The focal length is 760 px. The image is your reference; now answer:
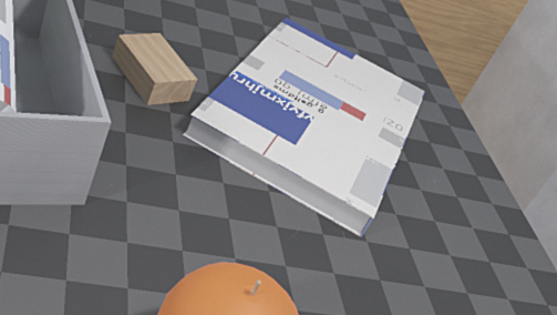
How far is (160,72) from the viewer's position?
633 mm

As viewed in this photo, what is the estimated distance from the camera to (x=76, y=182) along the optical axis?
503 mm

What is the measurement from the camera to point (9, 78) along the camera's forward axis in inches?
18.07

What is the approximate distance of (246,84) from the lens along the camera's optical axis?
2.211ft

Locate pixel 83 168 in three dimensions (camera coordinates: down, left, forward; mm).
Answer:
(7, 129, 496)

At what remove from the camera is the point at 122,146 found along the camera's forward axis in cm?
58.1

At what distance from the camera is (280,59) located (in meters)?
0.733

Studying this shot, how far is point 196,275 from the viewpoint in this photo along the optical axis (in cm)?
42.2

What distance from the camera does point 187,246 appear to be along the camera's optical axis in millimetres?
529

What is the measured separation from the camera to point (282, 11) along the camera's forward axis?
2.850 ft
